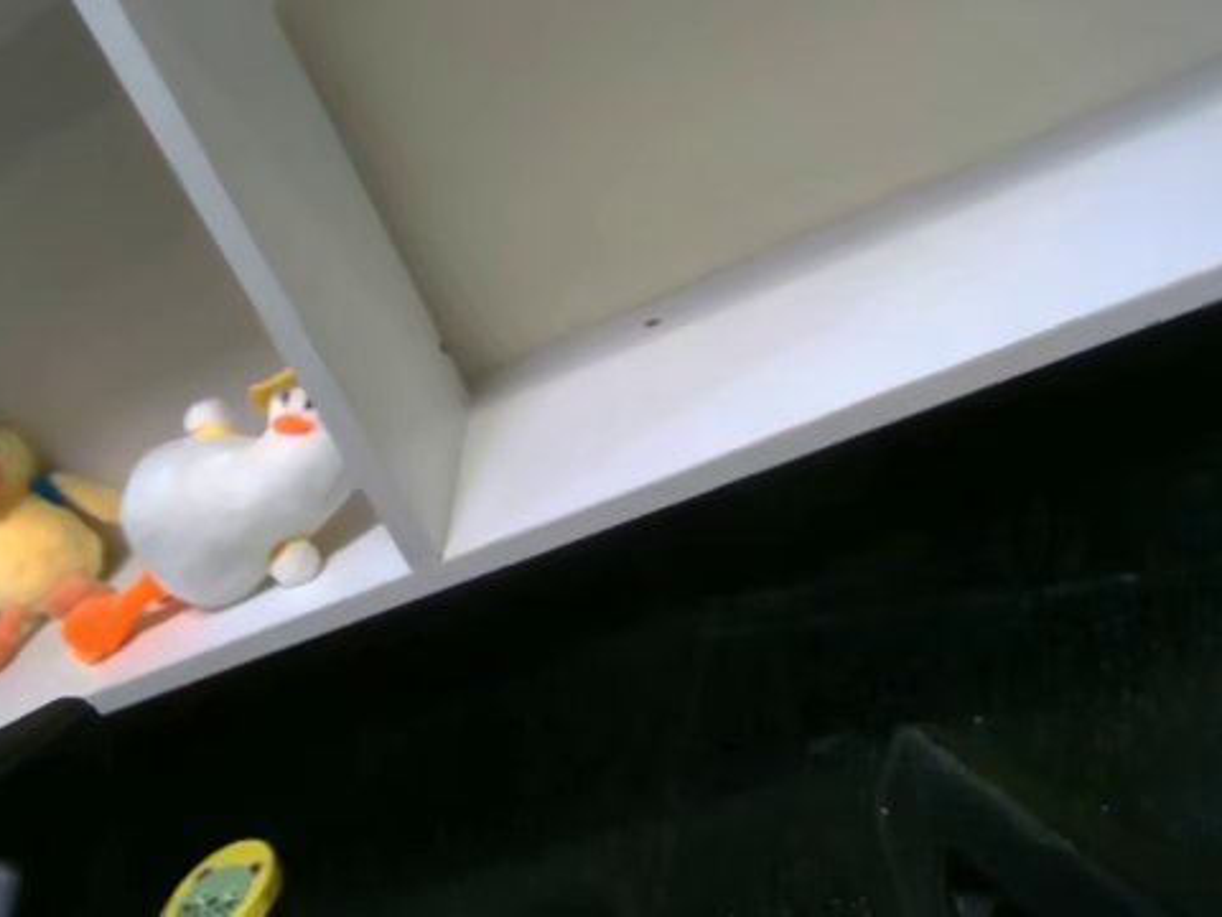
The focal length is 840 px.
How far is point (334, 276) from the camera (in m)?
0.337
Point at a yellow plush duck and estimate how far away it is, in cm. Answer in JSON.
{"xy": [26, 543], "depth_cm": 44.5}
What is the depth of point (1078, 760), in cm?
24.6
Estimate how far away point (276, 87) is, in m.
0.359
